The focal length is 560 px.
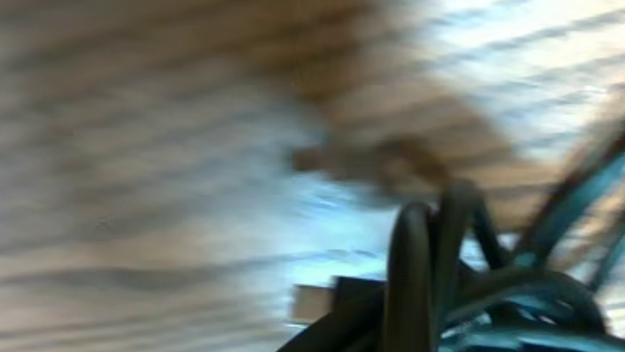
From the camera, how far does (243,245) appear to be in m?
0.120

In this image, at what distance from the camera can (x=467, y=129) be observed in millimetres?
104

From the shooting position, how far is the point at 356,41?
96 mm

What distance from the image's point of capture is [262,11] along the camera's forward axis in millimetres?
93

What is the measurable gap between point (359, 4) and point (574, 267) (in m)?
0.081

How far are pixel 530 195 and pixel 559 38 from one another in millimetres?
35

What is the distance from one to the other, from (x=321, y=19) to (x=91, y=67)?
0.039 metres

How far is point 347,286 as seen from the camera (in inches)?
4.73

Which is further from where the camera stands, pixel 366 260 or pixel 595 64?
pixel 366 260

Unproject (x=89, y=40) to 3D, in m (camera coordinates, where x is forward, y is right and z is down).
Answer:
(0.096, -0.035, -0.022)

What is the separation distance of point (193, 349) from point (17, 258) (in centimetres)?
4.2

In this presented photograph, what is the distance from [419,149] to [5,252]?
0.084 metres

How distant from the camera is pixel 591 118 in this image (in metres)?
0.103

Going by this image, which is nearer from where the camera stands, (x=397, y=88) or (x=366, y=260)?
(x=397, y=88)

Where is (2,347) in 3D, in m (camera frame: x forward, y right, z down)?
(0.135, -0.067, 0.038)

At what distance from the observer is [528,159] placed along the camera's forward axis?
108 millimetres

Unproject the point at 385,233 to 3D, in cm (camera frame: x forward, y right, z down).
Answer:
(11.8, 1.6, 1.2)

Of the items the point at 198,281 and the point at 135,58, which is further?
the point at 198,281

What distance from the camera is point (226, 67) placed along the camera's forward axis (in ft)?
0.323

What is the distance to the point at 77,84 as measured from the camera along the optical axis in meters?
0.100

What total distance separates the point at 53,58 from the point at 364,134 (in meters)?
0.053
